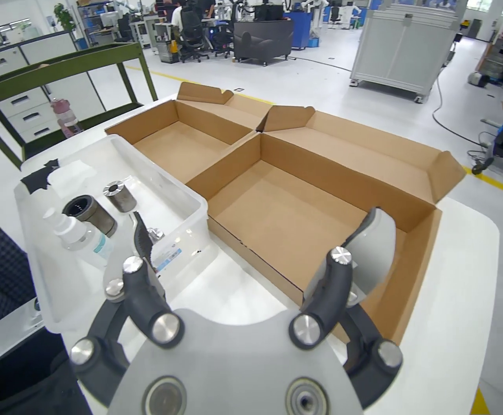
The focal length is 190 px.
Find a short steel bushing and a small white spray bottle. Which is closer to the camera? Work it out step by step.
Short steel bushing: pixel (119, 197), depth ~ 33.6 cm
Small white spray bottle: pixel (74, 236), depth ~ 21.1 cm
Compare the depths: 21.1 < 33.6
Closer: small white spray bottle
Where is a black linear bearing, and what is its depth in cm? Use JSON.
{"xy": [88, 214], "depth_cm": 28.4}
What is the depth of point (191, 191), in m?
0.256
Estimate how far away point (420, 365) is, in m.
0.182
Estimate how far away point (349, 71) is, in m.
2.636
